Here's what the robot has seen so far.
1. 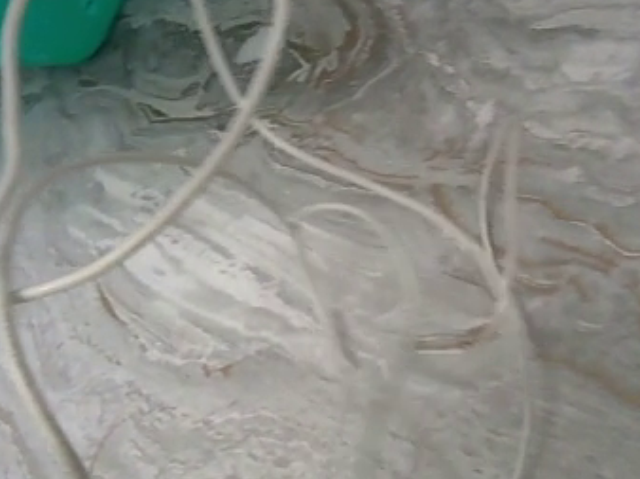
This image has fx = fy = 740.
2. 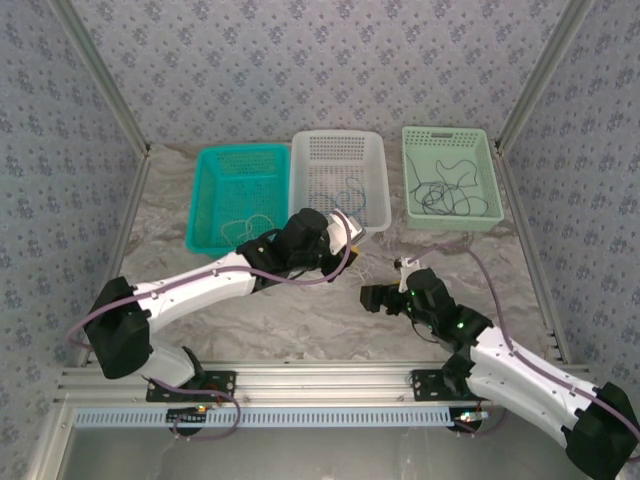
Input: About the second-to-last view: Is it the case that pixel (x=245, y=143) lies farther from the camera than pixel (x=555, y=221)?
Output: yep
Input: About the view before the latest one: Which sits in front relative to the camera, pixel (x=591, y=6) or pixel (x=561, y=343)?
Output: pixel (x=561, y=343)
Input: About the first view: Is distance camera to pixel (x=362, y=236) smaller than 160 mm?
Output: nope
